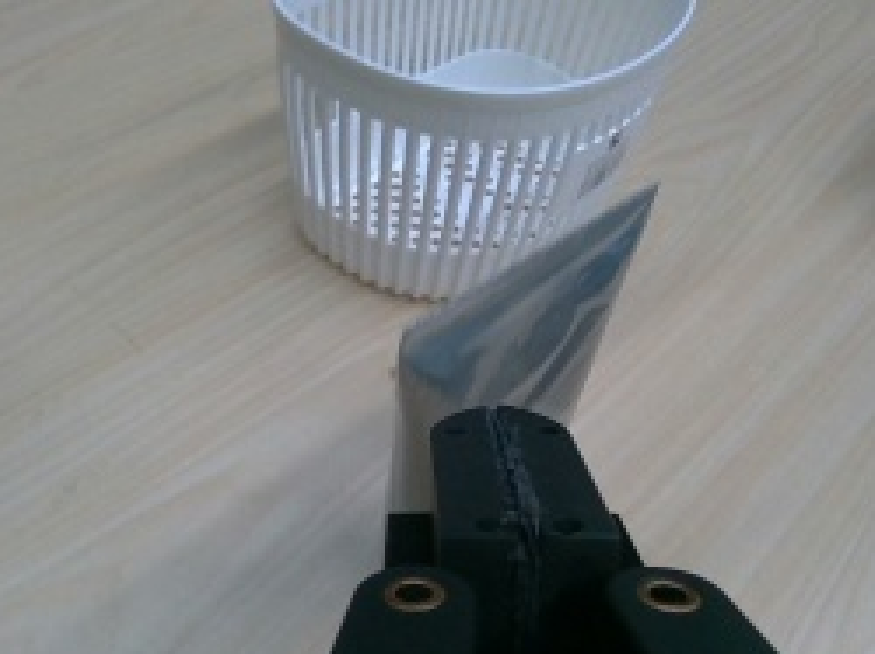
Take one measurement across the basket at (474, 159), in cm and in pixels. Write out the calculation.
Real span ≈ 12.5 cm
Edge pixels: (288, 150), (628, 150)
Apparent span = 628 − 288 = 340 px
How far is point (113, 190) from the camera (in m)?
0.326
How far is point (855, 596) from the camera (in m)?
0.259
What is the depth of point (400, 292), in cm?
30.4
